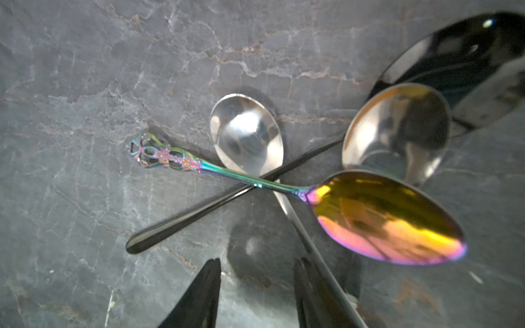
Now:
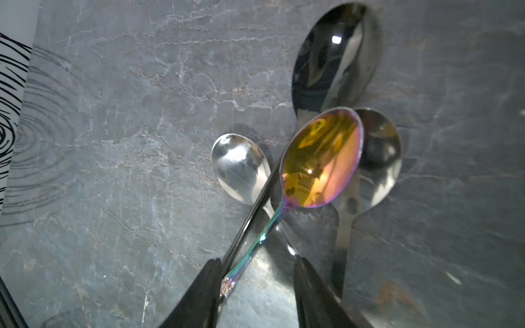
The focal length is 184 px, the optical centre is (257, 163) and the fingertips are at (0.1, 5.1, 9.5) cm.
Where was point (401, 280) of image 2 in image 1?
[422, 278]
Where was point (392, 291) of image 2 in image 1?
[412, 290]
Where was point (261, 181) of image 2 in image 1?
[273, 158]
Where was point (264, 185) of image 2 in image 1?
[276, 167]
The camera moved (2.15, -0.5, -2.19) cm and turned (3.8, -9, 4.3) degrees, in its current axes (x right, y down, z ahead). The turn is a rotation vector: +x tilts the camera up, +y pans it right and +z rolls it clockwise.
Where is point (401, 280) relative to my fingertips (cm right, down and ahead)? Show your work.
Match in image 1: (422, 278)
Lens distortion: small
Corrected for the turn = (422, 278) rotated by (-3.8, 9, -4.3) degrees = (506, 303)
Parallax in x = 506 - 401 = 105 px
Pixels from centre = 506 - 257 = 249 px
Depth = (focal length * move right - pixels from centre * move ahead) / parallax = (184 * 2.15 - 249 * (-2.19)) / 105 = (395.6 - (-545.31)) / 105 = 940.91 / 105 = 9.0 cm
Right of the camera ≈ 7.1 cm
Down from the camera ≈ 5.3 cm
Offset = (right, down, depth) - fingertips = (7.1, 5.3, 9.0) - (0.1, 5.1, 9.5) = (7.0, 0.2, -0.5) cm
Between the fingers? no
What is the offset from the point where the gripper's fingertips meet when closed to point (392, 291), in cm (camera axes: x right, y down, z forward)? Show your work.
Match in image 1: (412, 290)
Lens distortion: small
Corrected for the turn = (412, 290) rotated by (-3.8, 9, -4.3) degrees = (493, 318)
Parallax in x = 493 - 392 = 101 px
Pixels from centre = 493 - 257 = 236 px
Depth = (focal length * move right - pixels from centre * move ahead) / parallax = (184 * 2.15 - 236 * (-2.19)) / 101 = (395.6 - (-516.84)) / 101 = 912.44 / 101 = 9.0 cm
Right of the camera ≈ 6.7 cm
Down from the camera ≈ 5.9 cm
Offset = (right, down, depth) - fingertips = (6.7, 5.9, 9.0) - (0.1, 5.1, 9.5) = (6.6, 0.8, -0.5) cm
Between the fingers? no
